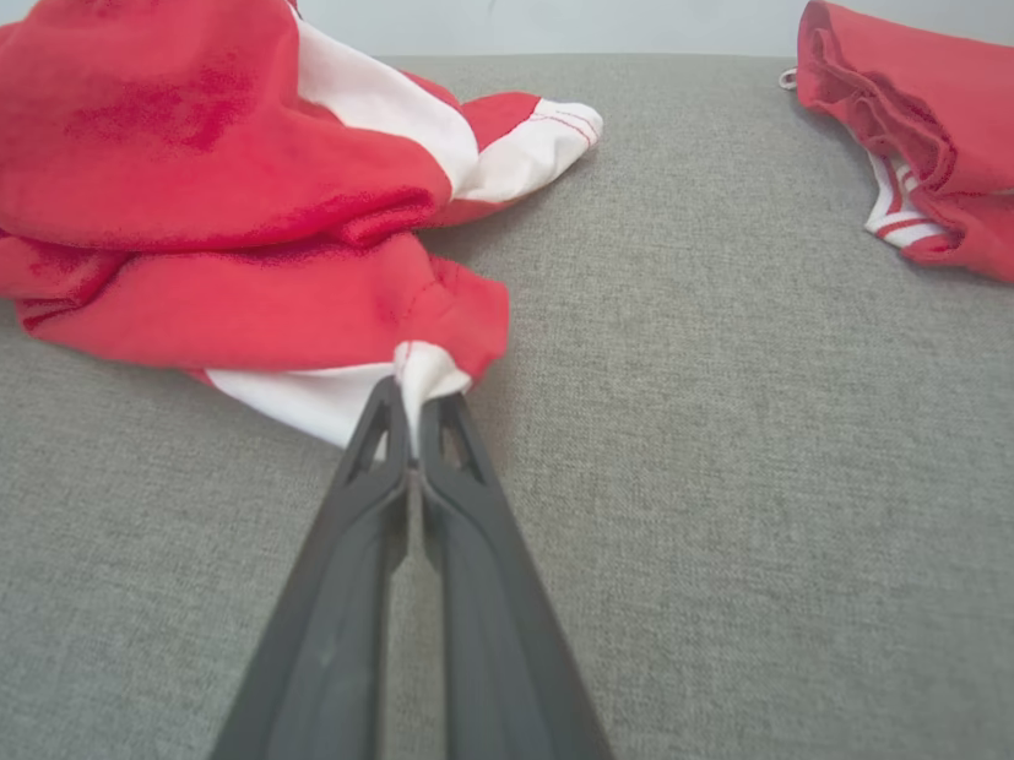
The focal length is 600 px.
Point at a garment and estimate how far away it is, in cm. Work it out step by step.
Position in the image: (186, 168)
Edges: (136, 362), (296, 5)
Span in pixels = sqrt((296 - 136)^2 + (362 - 5)^2) = 391 px
Real span ≈ 11.5 cm
Distance = focal length * real span / span in pixels = 600 * 11.5 / 391 = 17.6 cm
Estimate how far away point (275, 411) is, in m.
0.15
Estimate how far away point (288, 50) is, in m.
0.17
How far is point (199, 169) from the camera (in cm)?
17.2
